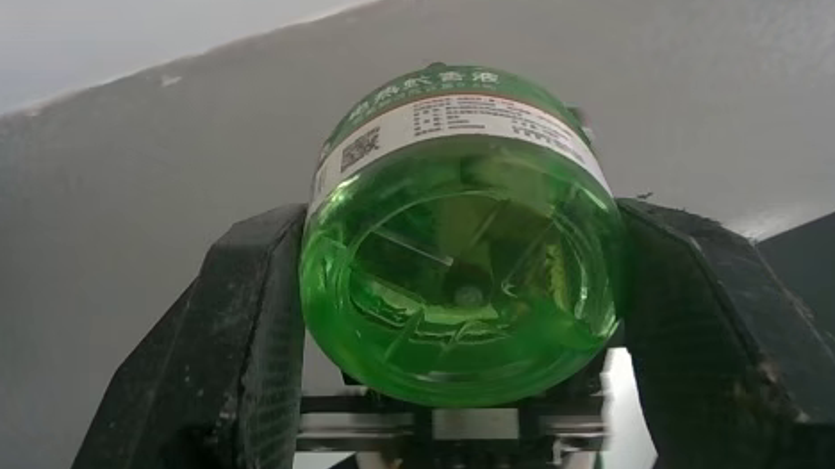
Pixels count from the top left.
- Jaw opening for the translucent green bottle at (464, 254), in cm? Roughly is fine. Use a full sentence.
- The physical width of the translucent green bottle at (464, 254) comes out to 4 centimeters.
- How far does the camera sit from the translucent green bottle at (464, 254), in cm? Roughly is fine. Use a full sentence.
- The distance between the lens and the translucent green bottle at (464, 254) is 9 centimeters.
